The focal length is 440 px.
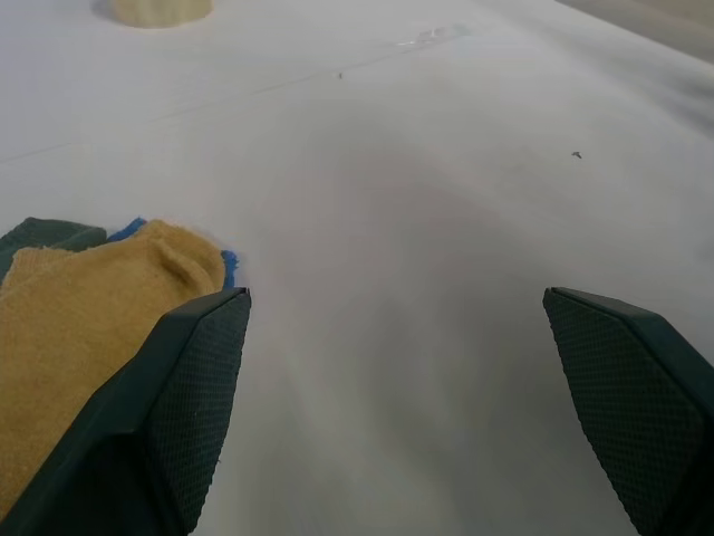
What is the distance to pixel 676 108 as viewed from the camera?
36.7cm

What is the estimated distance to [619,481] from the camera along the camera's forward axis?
0.241 ft

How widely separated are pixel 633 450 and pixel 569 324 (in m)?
0.029

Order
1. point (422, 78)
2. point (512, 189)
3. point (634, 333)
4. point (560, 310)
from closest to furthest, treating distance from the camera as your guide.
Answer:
1. point (634, 333)
2. point (560, 310)
3. point (512, 189)
4. point (422, 78)

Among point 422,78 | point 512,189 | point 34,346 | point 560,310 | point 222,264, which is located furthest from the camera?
point 422,78

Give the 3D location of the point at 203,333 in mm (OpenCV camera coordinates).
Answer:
(-26, 11, 75)

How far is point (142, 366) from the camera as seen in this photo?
6.4 cm

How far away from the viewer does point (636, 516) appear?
0.069 metres

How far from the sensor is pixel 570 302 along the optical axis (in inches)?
3.69

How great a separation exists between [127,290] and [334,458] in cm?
10.8

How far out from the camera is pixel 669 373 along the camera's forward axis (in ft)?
0.208

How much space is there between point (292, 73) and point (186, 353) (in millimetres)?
384

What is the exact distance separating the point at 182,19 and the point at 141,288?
41.9 centimetres

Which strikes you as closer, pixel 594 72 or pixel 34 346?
pixel 34 346

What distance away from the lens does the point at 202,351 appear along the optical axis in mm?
74

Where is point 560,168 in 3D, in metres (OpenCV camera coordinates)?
(0.142, -0.071, 0.305)

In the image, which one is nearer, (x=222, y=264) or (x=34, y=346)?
(x=34, y=346)

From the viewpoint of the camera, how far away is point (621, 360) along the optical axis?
2.90 inches

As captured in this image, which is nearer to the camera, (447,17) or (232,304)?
(232,304)

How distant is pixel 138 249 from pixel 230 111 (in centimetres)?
19.9

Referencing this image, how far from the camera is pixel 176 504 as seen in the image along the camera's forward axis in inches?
2.50

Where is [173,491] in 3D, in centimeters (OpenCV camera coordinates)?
(-2.6, 3.2, 6.3)
